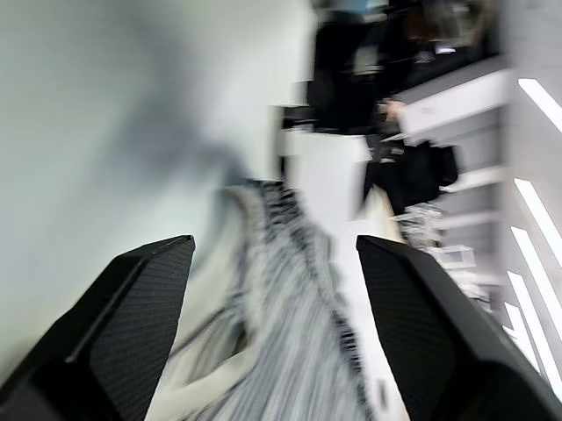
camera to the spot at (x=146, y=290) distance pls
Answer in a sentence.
Its depth is about 67 mm.

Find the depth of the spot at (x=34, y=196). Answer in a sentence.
I'd estimate 117 mm.

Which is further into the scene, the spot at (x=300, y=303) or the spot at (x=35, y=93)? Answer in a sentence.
The farther one is the spot at (x=300, y=303).

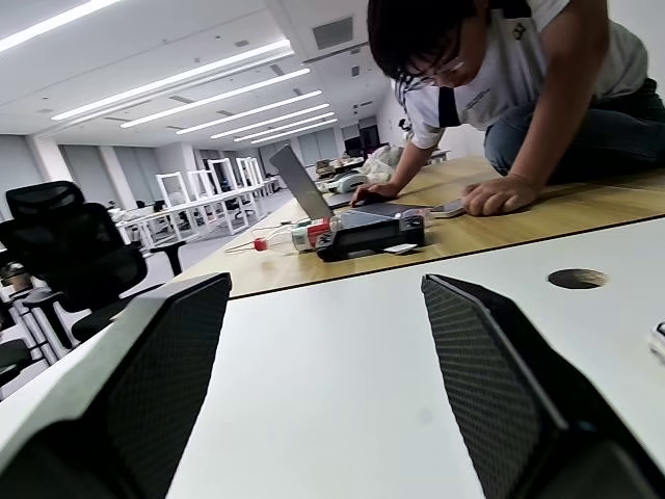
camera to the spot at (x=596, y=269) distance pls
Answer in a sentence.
Its depth is about 327 mm.

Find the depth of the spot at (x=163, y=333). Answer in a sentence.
I'd estimate 68 mm.

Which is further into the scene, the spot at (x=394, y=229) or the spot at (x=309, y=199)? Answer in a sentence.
The farther one is the spot at (x=309, y=199).

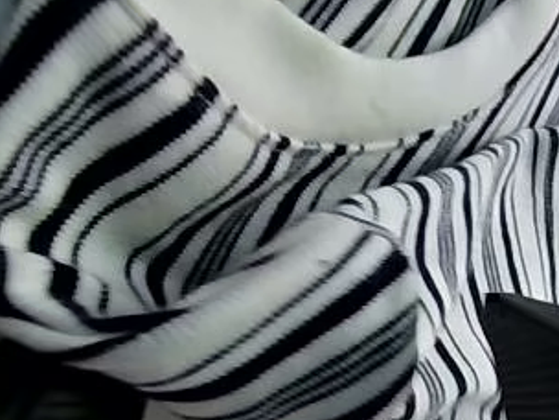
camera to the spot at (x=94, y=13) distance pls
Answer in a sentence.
Its depth is about 72 mm.

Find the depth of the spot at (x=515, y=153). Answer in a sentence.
I'd estimate 148 mm.

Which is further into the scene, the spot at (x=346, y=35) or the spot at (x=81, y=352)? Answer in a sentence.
The farther one is the spot at (x=346, y=35).

